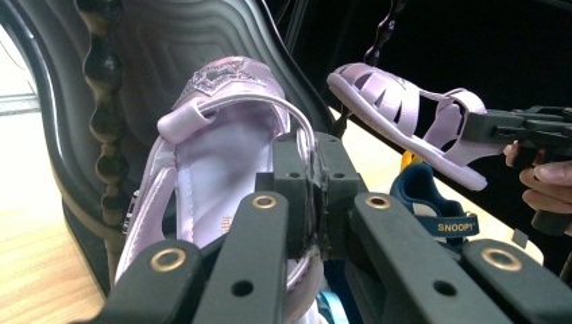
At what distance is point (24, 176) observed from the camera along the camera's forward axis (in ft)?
1.022

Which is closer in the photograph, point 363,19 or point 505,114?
point 505,114

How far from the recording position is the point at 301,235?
0.287 ft

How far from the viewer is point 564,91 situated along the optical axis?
0.962m

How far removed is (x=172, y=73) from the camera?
269 millimetres

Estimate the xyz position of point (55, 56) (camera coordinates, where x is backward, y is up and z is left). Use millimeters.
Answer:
(-211, 77, 167)

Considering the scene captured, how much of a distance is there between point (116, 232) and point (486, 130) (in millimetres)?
281

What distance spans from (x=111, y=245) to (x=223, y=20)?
0.871 ft

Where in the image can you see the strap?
[306,123]

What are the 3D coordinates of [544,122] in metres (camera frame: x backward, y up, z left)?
(-0.233, 0.032, -0.207)

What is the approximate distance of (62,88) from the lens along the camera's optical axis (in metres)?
0.204

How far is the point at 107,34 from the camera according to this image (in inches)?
4.65

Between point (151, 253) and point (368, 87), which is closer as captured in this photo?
point (151, 253)

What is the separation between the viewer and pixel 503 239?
468 millimetres

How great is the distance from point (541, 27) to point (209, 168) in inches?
50.17

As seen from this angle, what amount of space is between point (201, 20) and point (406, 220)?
323 mm

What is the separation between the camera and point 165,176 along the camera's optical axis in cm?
12.2

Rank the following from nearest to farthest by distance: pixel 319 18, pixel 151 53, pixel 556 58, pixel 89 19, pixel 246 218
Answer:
1. pixel 246 218
2. pixel 89 19
3. pixel 151 53
4. pixel 556 58
5. pixel 319 18
